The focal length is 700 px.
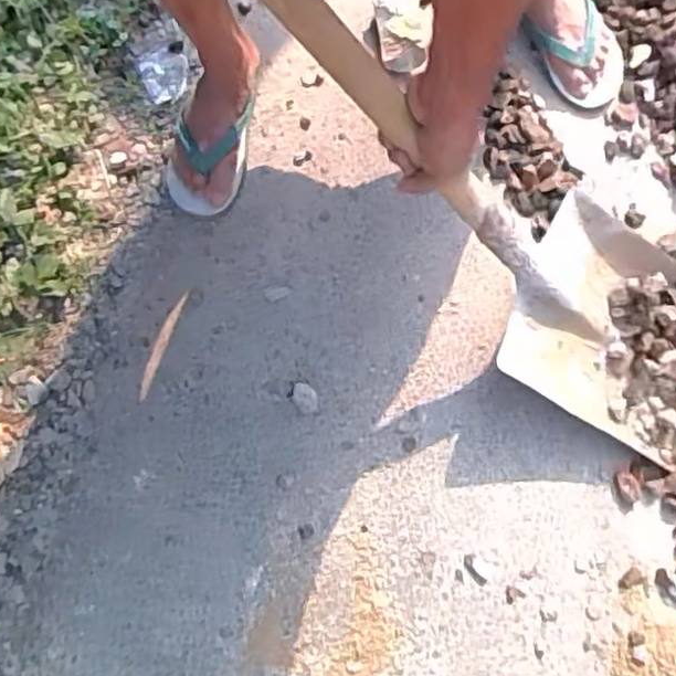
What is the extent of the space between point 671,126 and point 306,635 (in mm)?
804

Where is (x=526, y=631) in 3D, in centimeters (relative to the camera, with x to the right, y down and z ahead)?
(21.2, 32.8, 80.4)

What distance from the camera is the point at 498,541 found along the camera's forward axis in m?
0.83

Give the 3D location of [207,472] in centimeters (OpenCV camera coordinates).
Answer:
(-15.5, 15.7, 83.6)

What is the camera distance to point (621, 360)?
33.20 inches

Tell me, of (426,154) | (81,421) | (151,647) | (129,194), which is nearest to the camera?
(426,154)

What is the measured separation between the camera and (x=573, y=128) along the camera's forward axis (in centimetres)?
94.6

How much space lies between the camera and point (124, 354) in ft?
2.92

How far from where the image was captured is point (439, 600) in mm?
807

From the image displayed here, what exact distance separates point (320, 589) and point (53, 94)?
746 millimetres

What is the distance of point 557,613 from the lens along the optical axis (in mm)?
809

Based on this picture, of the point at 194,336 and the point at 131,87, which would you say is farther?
the point at 131,87

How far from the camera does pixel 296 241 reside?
35.94 inches

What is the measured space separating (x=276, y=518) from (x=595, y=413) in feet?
1.30

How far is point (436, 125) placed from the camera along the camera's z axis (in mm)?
554

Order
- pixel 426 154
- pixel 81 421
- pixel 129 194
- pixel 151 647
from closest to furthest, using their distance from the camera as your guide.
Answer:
1. pixel 426 154
2. pixel 151 647
3. pixel 81 421
4. pixel 129 194

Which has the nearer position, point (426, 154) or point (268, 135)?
point (426, 154)

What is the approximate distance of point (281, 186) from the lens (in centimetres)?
93.4

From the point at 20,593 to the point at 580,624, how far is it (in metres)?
0.64

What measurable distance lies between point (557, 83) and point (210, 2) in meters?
0.49

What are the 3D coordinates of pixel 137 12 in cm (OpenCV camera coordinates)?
(-29.7, -48.4, 101.4)

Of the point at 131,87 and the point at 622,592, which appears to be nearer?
the point at 622,592

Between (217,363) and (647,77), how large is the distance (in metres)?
0.71
